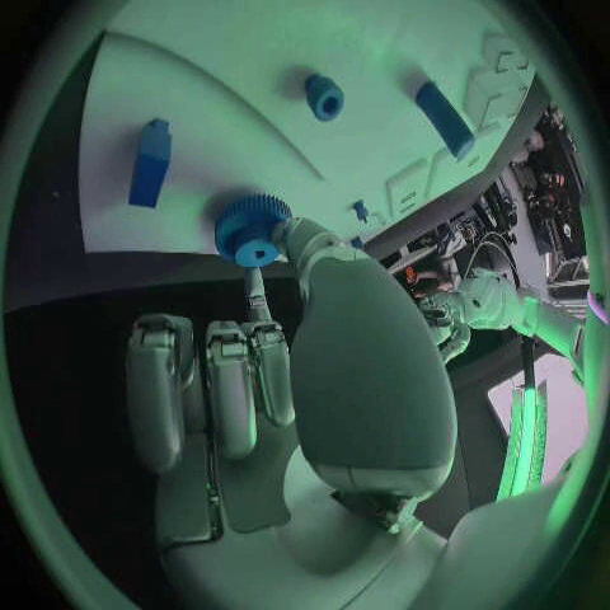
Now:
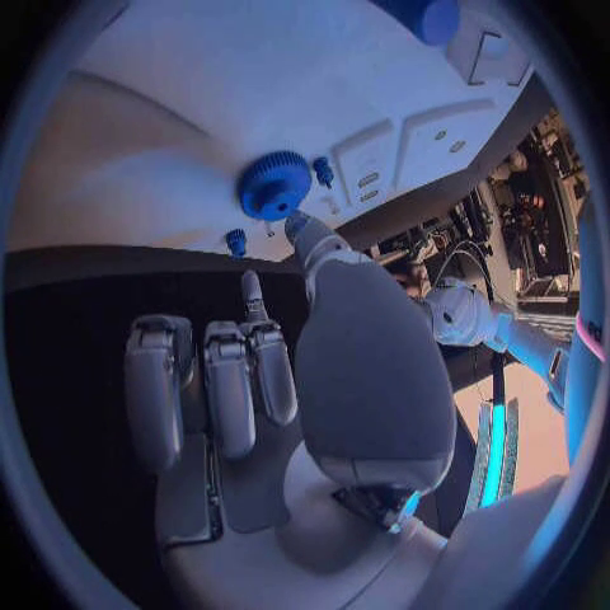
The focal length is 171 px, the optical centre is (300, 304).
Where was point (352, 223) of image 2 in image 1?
[393, 227]
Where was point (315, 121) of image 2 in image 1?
[379, 168]
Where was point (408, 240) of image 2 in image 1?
[436, 236]
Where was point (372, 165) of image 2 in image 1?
[411, 188]
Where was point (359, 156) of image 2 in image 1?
[403, 185]
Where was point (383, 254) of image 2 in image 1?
[411, 252]
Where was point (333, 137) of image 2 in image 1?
[388, 175]
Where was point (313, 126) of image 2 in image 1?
[377, 170]
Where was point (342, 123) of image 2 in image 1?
[395, 166]
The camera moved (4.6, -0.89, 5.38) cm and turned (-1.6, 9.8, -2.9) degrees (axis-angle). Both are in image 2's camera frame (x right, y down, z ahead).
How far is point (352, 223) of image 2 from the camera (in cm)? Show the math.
Match in image 1: (393, 227)
Lens distortion: too large to triangulate
Depth ≈ 29.0 cm
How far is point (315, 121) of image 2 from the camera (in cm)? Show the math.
Match in image 1: (379, 168)
Lens distortion: too large to triangulate
Depth ≈ 8.5 cm
